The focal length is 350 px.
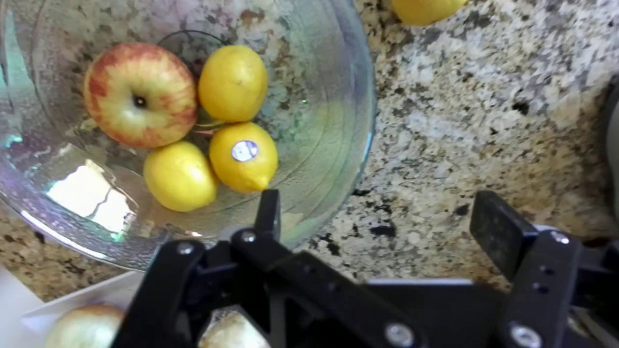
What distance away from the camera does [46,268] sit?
1.442 feet

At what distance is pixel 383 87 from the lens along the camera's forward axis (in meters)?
0.343

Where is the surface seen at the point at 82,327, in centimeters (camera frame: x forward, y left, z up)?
(39.8, 25.7, -17.2)

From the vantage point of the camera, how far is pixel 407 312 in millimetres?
86

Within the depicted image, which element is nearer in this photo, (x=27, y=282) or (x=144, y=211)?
(x=144, y=211)

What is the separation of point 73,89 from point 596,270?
1.290 ft

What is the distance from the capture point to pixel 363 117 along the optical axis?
9.93 inches

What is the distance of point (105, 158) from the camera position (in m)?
0.363

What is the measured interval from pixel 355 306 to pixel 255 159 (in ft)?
0.748

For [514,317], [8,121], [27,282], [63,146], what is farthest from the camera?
[27,282]

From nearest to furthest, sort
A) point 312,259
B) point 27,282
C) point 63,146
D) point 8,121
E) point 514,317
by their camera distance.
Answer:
1. point 514,317
2. point 312,259
3. point 8,121
4. point 63,146
5. point 27,282

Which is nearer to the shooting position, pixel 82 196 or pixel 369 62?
pixel 369 62

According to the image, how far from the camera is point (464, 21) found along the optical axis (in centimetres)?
31.5

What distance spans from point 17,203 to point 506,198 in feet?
1.563

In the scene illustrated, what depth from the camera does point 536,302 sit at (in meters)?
0.081

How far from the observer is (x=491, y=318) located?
0.085m

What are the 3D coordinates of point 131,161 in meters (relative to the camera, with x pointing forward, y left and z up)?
(0.366, 0.186, 0.014)

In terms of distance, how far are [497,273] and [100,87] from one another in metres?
0.492

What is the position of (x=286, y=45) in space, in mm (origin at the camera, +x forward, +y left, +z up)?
(317, 23, 116)

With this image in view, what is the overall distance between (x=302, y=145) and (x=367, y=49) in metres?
0.153

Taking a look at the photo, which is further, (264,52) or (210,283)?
(264,52)

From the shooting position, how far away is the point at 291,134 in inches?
14.19

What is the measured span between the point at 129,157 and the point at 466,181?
364mm
